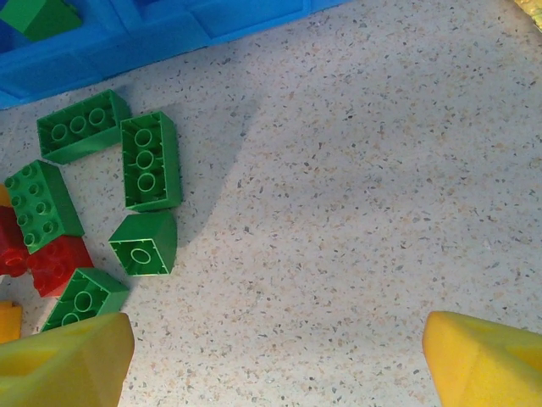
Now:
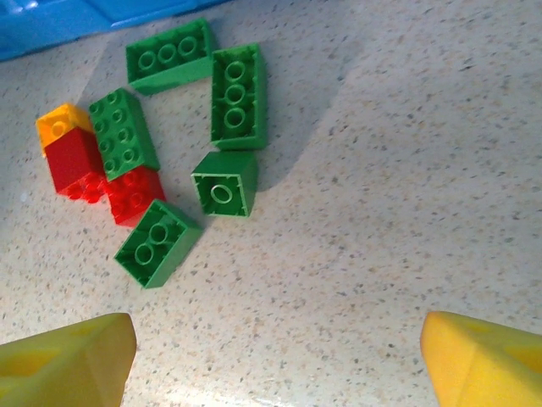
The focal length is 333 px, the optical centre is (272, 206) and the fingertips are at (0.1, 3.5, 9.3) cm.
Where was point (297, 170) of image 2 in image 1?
[212, 223]
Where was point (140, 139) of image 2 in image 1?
[58, 210]
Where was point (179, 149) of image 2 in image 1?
[102, 213]
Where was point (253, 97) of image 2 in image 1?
[162, 161]
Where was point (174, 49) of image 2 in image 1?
[85, 120]
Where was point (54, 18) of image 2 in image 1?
out of view
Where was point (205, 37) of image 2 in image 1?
[113, 107]
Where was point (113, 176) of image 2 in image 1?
[34, 249]
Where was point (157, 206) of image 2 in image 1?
[79, 274]
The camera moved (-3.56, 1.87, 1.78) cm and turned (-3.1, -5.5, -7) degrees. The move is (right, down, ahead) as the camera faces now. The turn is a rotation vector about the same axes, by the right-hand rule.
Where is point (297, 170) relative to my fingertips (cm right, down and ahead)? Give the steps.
In image 1: (212, 223)
Lens distortion: small
Without the rotation = (212, 223) rotated by (3.1, 5.5, 7) degrees = (244, 199)
Shift in x = 244 - 297 = -53 px
Pixels from centre = 244 - 272 = -28 px
Depth = (focal length * move right - pixels from centre * move ahead) / shift = (333 * (-3.56) - (-28) * 1.78) / (-53) = (-1185.48 - (-49.84)) / (-53) = -1135.64 / (-53) = 21.4 cm
Right of the camera = (x - centre x) * depth / focal length = (297 - 272) * 21.4 / 333 = 1.6 cm
Down from the camera = (y - centre y) * depth / focal length = (170 - 206) * 21.4 / 333 = -2.3 cm
From the fingertips = (right, down, depth) - fingertips = (1.6, -2.3, 21.4) - (0.1, 3.5, 9.3) = (1.5, -5.8, 12.1) cm
Would the fingertips close on that exact spot? no
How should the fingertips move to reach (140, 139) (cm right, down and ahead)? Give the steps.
In image 1: (58, 210)
Lens distortion: small
Without the rotation = (58, 210) rotated by (3.1, 5.5, 7) degrees = (102, 169)
Shift in x = 102 - 140 = -38 px
Pixels from centre = 102 - 272 = -170 px
Depth = (focal length * move right - pixels from centre * move ahead) / shift = (333 * (-3.56) - (-170) * 1.78) / (-38) = (-1185.48 - (-302.6)) / (-38) = -882.88 / (-38) = 23.2 cm
Right of the camera = (x - centre x) * depth / focal length = (140 - 272) * 23.2 / 333 = -9.2 cm
Down from the camera = (y - centre y) * depth / focal length = (139 - 206) * 23.2 / 333 = -4.7 cm
From the fingertips = (right, down, depth) - fingertips = (-9.2, -4.7, 23.2) - (0.1, 3.5, 9.3) = (-9.3, -8.2, 13.9) cm
Would the fingertips close on that exact spot? no
